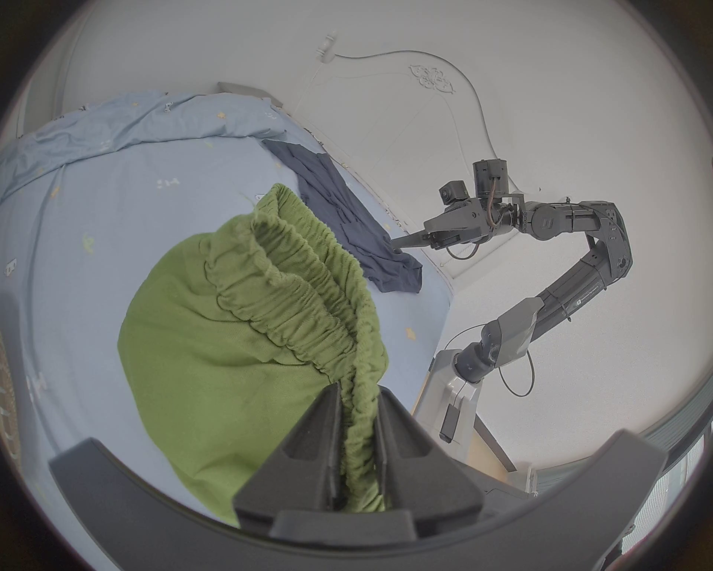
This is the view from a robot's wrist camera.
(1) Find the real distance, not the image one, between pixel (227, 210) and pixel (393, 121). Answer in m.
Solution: 0.760 m
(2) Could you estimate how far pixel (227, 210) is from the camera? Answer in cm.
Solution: 33.4 cm
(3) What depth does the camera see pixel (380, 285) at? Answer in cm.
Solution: 46.6 cm
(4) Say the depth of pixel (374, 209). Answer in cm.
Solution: 72.6 cm
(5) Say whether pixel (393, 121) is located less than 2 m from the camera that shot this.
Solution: yes
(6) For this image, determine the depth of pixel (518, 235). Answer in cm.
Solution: 56.9 cm
